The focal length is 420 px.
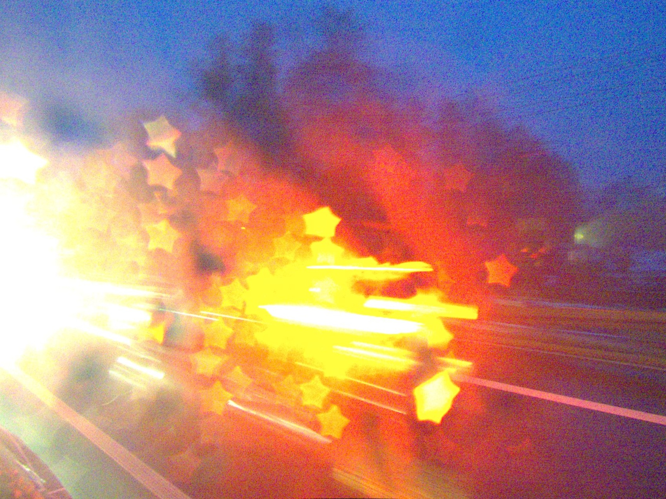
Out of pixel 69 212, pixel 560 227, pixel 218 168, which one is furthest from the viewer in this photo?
pixel 69 212

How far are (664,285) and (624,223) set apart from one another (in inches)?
543

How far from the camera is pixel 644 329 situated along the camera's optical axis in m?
6.06

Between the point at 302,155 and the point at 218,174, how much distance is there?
131 feet

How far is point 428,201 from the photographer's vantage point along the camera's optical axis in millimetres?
23430

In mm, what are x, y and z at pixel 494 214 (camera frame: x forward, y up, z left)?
(23236, 1960, -9247)

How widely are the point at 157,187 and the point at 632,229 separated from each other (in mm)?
70646

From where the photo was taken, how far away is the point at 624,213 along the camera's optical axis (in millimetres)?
64263

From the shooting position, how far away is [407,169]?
26551 mm

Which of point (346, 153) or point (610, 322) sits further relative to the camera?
point (610, 322)

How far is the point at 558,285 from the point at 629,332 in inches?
2503

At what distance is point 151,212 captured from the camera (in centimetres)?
5188

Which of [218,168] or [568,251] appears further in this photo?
[568,251]

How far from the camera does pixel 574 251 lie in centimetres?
5017

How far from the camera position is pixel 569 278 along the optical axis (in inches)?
2672

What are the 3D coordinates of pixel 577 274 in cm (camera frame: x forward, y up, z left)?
(7031, -427, -4254)

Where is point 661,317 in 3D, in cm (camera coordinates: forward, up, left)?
(589, -97, -484)

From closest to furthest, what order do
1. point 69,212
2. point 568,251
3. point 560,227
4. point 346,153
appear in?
point 346,153
point 560,227
point 568,251
point 69,212

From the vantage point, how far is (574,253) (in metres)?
50.8

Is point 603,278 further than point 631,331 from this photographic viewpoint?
Yes

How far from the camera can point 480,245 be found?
76.7 feet

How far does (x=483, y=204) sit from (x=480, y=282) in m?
5.25

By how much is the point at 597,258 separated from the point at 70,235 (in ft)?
309
